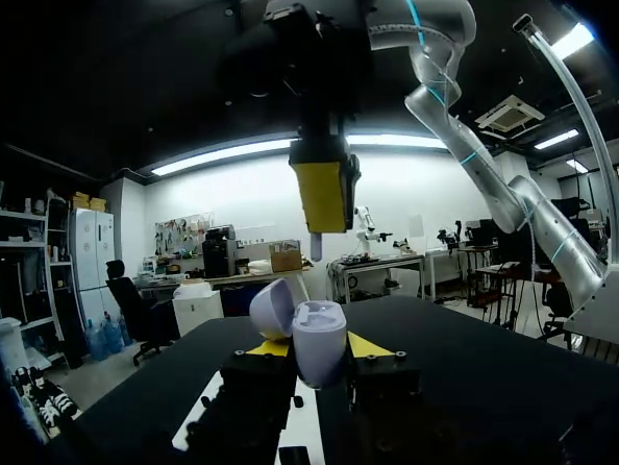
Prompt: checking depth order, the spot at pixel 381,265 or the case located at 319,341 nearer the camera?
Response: case located at 319,341

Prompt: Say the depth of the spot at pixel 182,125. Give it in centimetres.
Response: 276.8

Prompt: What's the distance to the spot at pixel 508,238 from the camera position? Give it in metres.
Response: 0.720

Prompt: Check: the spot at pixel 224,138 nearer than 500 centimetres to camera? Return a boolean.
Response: true

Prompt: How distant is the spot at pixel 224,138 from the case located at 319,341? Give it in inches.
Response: 135.7

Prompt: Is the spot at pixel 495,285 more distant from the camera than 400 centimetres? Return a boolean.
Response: false

